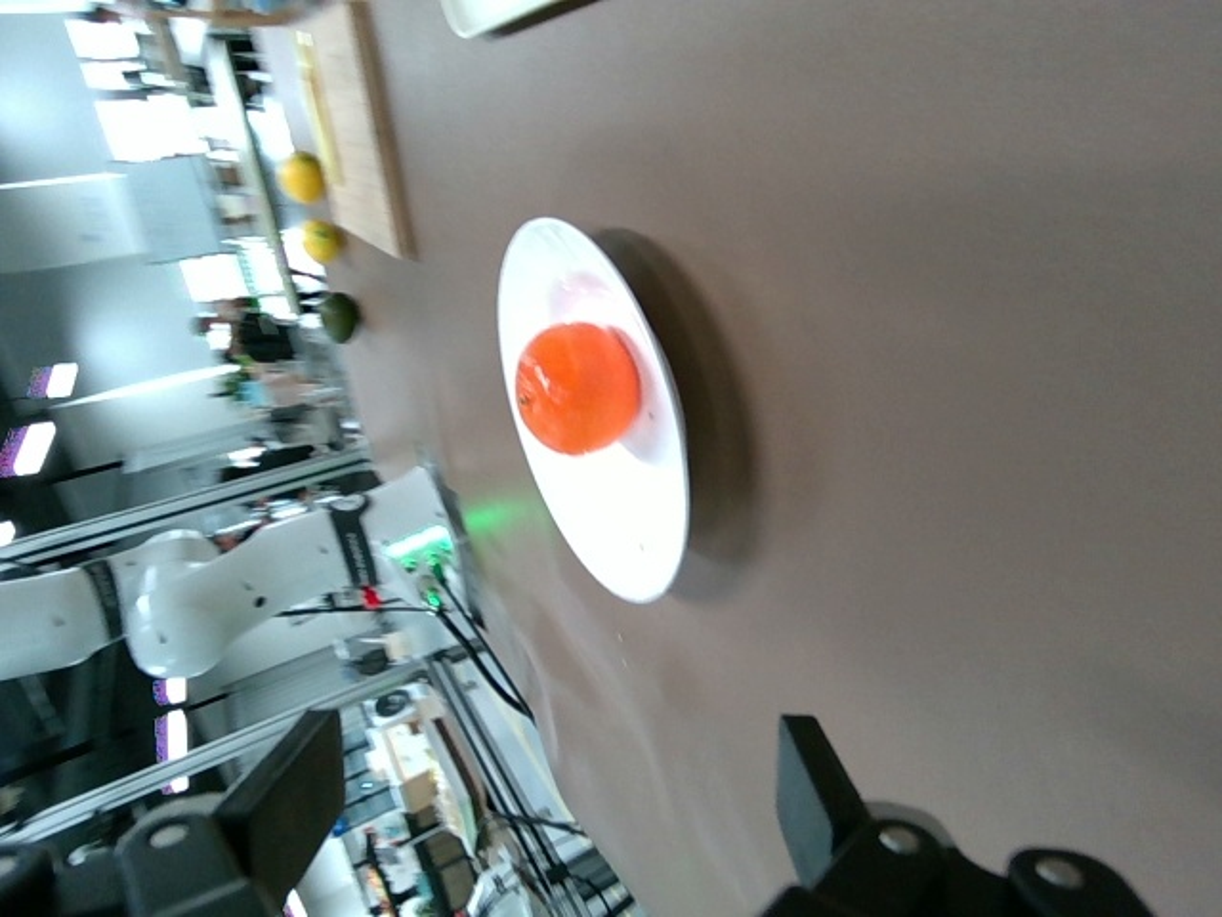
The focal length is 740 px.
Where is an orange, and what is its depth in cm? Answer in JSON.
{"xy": [579, 383], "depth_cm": 38.9}
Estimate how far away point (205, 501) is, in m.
1.545
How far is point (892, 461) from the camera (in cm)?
26.5
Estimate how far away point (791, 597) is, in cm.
34.7
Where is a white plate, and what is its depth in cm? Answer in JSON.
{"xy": [617, 497], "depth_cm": 45.8}
